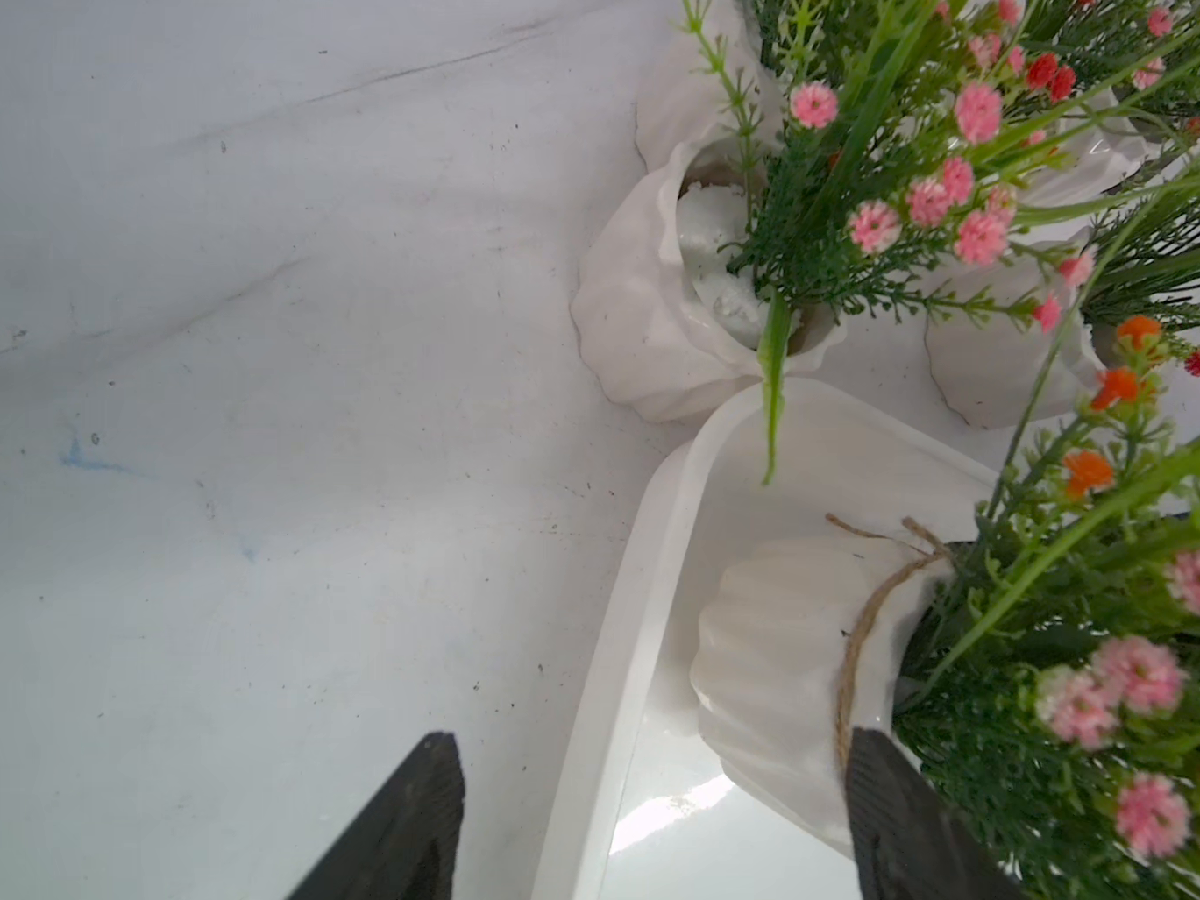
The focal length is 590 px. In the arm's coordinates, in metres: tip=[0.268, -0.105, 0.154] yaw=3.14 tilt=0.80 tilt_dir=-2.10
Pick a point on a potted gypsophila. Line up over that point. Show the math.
Potted gypsophila: pixel (1142, 751)
Going straight down, the gripper lands at: (466, 643)
Offset right in the image ≈ 0.097 m
Offset up in the image ≈ -0.007 m
Image right, in the arm's axes = (cos(yaw), sin(yaw)) = (cos(3.14), sin(3.14)) = (-1.000, 0.002)
Image up, in the arm's axes = (-sin(yaw), cos(yaw)) = (-0.002, -1.000)
Move = offset right × image right + offset up × image up = 0.097 × (-1.000, 0.002) + (-0.007) × (-0.002, -1.000) = (-0.097, 0.007) m
Target = tip + move = (0.268, -0.105) + (-0.097, 0.007) = (0.171, -0.098) m
Distance to move = √((-0.097)² + 0.007²) = 0.097 m
Lined up to begin with (within 0.02 m)? 0.097 ≥ 0.02, so no
